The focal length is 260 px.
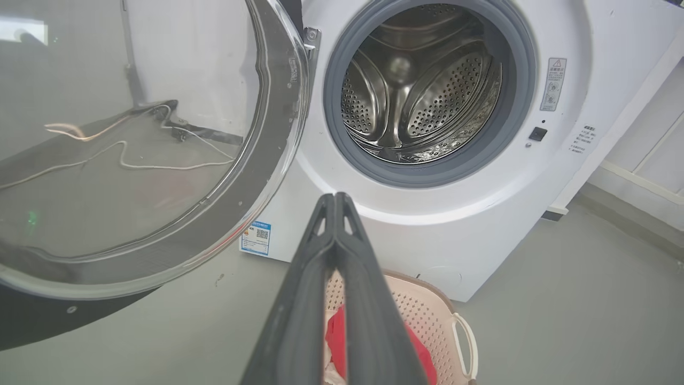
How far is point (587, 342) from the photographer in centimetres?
69.0

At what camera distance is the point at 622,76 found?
1.207 ft

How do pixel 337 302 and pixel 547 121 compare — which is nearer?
pixel 547 121

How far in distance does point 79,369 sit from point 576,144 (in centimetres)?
94.3

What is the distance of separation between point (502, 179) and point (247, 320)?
59.7 cm

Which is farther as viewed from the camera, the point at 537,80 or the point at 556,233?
the point at 556,233

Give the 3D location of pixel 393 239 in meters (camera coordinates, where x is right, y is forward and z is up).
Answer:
(0.119, 0.590, -0.121)

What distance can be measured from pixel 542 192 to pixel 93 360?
0.879m

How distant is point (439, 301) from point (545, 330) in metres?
0.429

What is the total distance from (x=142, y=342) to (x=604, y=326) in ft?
3.982

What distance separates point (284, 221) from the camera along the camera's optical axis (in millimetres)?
594

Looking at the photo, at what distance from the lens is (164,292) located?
1.892 feet

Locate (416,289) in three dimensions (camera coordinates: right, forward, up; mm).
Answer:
(164, 562, -222)

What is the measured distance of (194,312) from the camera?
1.824 feet

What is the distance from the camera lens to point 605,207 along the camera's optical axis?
1.438m

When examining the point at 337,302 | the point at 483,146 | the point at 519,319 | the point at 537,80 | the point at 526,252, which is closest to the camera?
the point at 537,80

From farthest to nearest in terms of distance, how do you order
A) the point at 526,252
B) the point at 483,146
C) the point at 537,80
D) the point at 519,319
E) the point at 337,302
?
the point at 526,252, the point at 519,319, the point at 337,302, the point at 483,146, the point at 537,80

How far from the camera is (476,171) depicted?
0.501 m

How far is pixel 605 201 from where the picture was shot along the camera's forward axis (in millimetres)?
1466

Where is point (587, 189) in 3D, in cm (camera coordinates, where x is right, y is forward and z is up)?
(148.1, 152.0, -2.1)

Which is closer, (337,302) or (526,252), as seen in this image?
(337,302)

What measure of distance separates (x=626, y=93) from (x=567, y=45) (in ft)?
0.406

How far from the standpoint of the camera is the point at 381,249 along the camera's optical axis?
0.607 m
